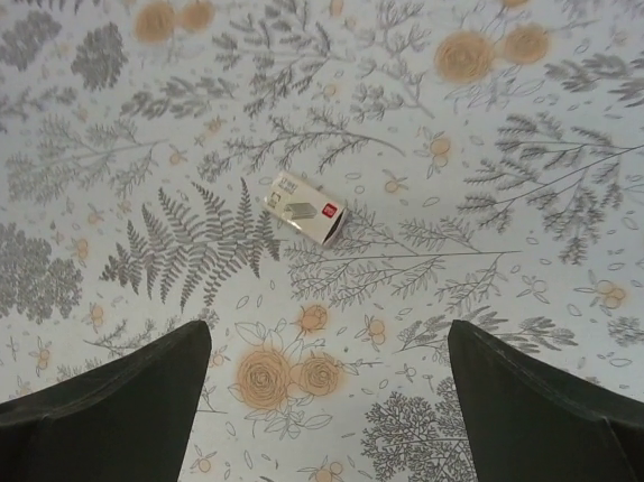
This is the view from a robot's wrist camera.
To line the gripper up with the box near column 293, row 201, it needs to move 26 mm to the left.
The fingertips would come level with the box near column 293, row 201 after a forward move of 151 mm.
